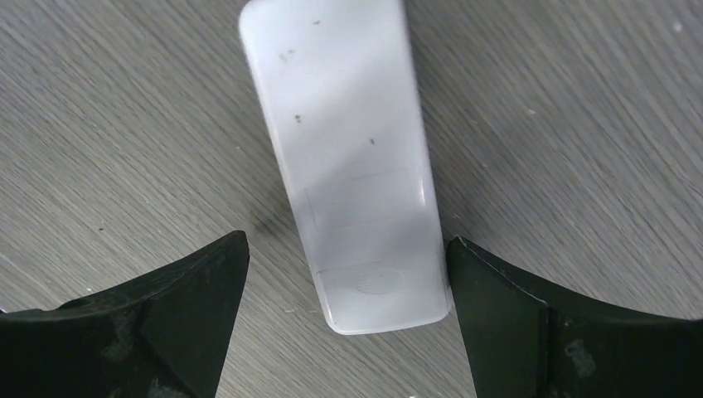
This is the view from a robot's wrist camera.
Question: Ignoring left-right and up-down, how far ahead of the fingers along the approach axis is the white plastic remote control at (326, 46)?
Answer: About 27 millimetres

